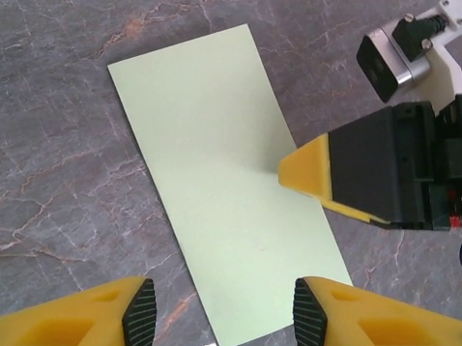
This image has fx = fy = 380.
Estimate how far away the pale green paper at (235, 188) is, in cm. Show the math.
Actual span ~ 21.1 cm
Endpoints: (178, 45), (289, 323)
Apparent span = sqrt((289 - 178)**2 + (323 - 45)**2) = 299 px
Distance = focal length * actual span / apparent span = 380 * 21.1 / 299 = 26.8 cm
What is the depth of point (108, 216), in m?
0.215
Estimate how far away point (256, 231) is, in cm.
27.0
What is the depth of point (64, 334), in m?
0.072
